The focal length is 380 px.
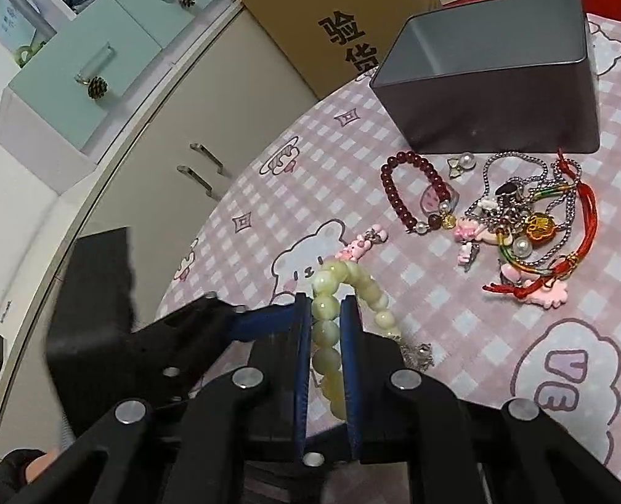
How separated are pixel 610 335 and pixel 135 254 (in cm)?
76.8

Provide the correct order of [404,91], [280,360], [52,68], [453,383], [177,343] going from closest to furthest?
[280,360] < [453,383] < [177,343] < [404,91] < [52,68]

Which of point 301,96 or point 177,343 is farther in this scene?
point 301,96

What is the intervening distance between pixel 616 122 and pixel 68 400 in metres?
0.316

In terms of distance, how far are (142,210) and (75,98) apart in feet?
1.035

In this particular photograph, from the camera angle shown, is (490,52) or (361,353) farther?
(490,52)

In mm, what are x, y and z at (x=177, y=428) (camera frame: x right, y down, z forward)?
(-28, 37, 70)

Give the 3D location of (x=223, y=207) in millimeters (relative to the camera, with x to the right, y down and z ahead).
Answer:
(-95, -47, 406)

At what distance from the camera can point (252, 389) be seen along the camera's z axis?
76mm

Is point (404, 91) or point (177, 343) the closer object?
point (177, 343)

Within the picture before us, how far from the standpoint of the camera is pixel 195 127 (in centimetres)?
84.1

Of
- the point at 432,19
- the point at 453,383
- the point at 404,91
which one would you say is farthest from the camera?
the point at 432,19

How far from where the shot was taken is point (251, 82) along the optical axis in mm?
980

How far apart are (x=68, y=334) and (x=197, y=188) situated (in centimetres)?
78.4

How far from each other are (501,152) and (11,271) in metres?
1.265

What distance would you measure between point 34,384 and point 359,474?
637mm

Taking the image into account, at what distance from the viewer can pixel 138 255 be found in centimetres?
72.5

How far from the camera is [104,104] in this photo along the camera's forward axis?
29.44 inches

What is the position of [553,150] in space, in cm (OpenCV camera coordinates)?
(15.3, -6.0, 19.7)

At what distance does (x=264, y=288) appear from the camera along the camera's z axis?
29.7 centimetres

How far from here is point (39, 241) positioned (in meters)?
0.819

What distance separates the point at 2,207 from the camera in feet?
2.921

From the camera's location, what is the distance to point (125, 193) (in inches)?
27.69
